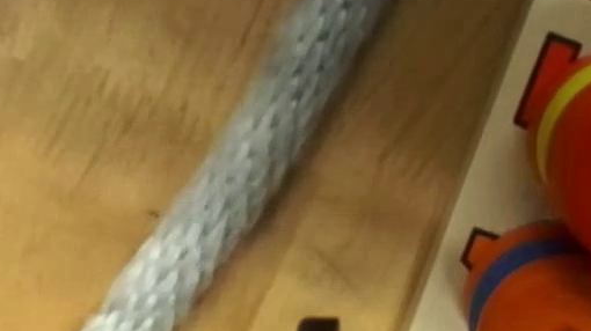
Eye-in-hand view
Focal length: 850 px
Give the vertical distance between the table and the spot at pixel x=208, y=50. 0.0in
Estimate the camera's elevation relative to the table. 7.8in
